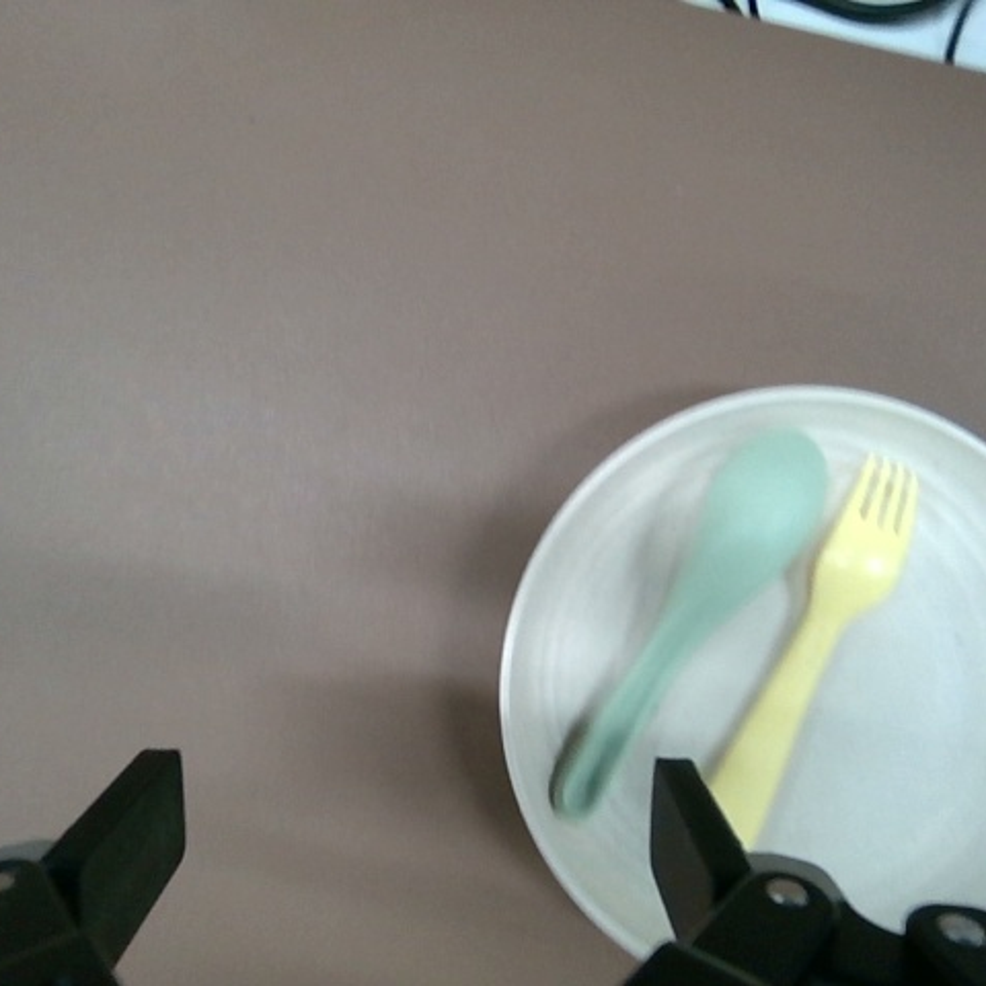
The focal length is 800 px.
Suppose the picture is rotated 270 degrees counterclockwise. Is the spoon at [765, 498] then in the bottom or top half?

Bottom

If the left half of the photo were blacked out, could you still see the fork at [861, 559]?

Yes

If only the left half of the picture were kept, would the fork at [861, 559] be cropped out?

Yes

